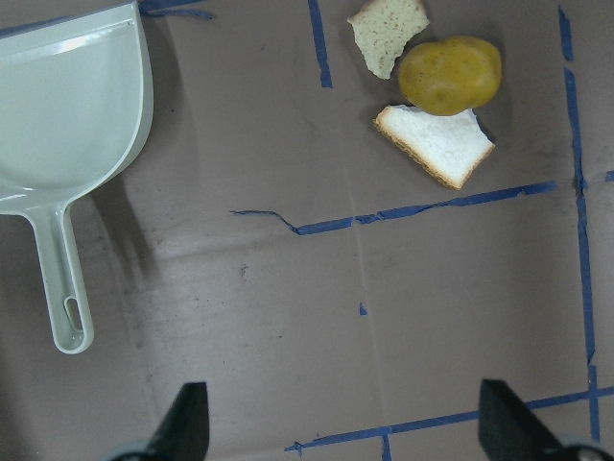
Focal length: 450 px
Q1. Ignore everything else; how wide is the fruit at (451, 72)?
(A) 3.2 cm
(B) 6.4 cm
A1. B

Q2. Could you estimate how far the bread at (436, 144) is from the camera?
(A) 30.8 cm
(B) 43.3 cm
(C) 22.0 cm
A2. B

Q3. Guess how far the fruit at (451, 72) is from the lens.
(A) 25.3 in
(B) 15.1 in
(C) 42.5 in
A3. B

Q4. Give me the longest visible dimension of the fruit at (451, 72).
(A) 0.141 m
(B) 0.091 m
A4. B

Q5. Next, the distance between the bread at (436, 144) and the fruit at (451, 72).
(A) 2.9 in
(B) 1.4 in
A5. A

